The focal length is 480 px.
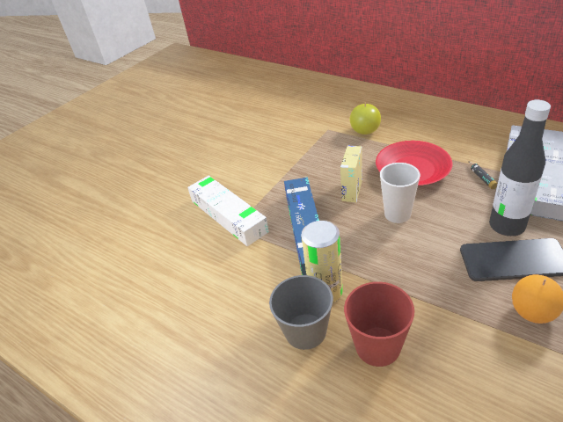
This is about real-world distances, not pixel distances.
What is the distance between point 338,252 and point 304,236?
0.177 ft

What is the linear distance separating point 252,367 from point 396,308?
0.709ft

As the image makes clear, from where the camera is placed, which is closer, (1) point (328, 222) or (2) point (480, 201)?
(1) point (328, 222)

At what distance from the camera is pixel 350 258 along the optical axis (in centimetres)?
79.8

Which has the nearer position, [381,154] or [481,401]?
[481,401]

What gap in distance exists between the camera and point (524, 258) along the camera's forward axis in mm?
741

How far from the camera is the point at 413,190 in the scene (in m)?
0.79

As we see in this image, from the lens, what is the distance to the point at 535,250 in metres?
0.75

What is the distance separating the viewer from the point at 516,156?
701 mm

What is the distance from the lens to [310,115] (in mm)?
1155

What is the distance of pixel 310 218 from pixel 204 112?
0.53 meters

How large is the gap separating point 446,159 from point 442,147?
7.4 centimetres

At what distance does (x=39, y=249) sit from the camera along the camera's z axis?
2.996 feet

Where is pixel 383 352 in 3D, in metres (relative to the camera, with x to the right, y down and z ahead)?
(0.132, 0.182, 0.613)

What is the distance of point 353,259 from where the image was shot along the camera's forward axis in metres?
0.80

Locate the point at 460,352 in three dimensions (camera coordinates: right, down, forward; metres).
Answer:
(0.246, 0.193, 0.648)
